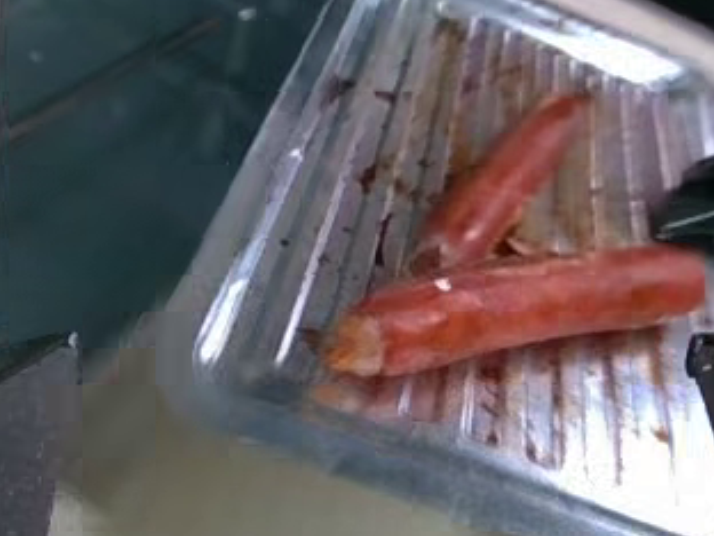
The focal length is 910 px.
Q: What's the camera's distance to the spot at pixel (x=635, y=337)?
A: 22.5 cm or so.
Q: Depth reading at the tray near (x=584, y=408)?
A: Maybe 20.2 cm.
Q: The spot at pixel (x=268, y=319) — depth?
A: Approximately 19.0 cm.
